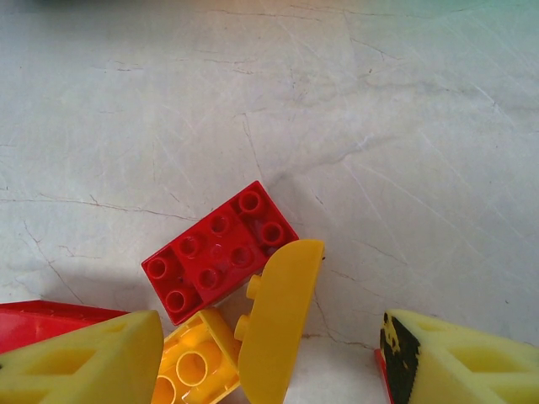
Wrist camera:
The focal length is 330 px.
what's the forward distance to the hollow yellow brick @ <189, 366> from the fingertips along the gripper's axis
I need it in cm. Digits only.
2.1

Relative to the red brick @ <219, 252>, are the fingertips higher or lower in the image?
Lower.

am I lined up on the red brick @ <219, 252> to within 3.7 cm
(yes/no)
Yes.

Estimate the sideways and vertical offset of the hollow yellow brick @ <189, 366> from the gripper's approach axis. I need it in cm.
left: 3.2, down: 4.4

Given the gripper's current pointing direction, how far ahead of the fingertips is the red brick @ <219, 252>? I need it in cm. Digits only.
4.7

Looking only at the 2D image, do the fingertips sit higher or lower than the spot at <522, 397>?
Higher.

